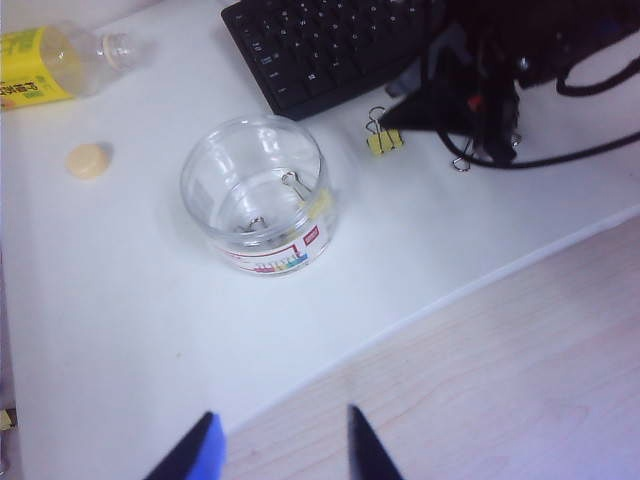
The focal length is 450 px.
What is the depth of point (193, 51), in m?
0.468
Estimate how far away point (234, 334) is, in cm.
32.5
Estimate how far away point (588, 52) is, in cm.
23.9
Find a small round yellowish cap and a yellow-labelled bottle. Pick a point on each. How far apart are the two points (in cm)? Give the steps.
Small round yellowish cap: pixel (86, 161), depth ≈ 40.4 cm
Yellow-labelled bottle: pixel (45, 68), depth ≈ 41.8 cm
Gap in the image plane ≈ 9.9 cm
Depth gap = 41.8 - 40.4 = 1.4 cm
Distance = √(gap in the image plane² + depth gap²) = √(9.9² + 1.4²) = 10.0 cm
